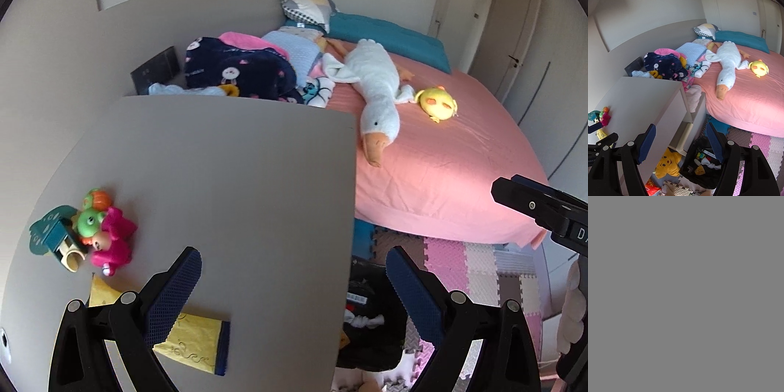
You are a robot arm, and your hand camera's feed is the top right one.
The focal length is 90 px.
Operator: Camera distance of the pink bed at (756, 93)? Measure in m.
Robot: 0.568
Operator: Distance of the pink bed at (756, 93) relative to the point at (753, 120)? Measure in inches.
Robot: 9.9
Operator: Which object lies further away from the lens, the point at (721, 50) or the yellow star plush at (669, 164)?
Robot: point at (721, 50)
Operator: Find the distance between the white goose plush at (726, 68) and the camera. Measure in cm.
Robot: 67.6
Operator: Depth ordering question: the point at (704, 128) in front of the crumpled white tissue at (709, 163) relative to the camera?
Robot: No.
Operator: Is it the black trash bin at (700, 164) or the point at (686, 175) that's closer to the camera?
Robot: point at (686, 175)
